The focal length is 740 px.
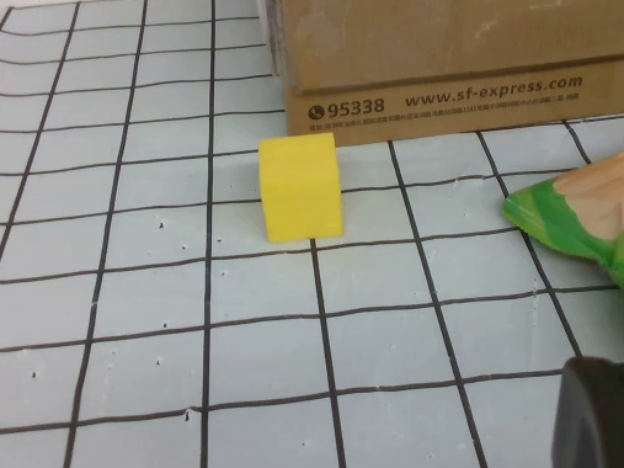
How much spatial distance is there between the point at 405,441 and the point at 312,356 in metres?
0.053

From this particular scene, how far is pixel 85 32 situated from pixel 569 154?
0.336 m

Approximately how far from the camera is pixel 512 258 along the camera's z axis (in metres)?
0.338

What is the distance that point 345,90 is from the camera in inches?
14.82

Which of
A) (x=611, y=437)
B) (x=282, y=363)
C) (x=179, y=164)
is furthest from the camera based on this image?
(x=179, y=164)

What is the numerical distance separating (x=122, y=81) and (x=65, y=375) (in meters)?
0.227

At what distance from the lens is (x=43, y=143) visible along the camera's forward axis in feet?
1.395

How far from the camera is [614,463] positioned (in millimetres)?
82

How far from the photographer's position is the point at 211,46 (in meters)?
0.500

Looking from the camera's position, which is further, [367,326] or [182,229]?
[182,229]

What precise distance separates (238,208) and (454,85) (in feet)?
0.422

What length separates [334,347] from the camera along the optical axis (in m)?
0.306

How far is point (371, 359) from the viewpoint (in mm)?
301

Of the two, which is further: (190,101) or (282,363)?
(190,101)

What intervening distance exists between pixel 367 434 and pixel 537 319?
0.090m

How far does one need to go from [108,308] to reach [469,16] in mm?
215

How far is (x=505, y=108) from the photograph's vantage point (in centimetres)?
40.0

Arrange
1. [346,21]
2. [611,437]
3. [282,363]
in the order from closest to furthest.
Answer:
[611,437]
[282,363]
[346,21]

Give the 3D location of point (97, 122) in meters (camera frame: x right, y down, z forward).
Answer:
(-0.126, -0.065, 0.439)

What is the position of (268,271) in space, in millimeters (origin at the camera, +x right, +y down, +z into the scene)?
(-20, 17, 341)

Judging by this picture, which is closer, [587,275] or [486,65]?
[587,275]

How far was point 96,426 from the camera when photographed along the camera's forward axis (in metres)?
0.286

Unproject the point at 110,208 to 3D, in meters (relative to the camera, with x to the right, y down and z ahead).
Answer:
(-0.102, -0.013, 0.380)
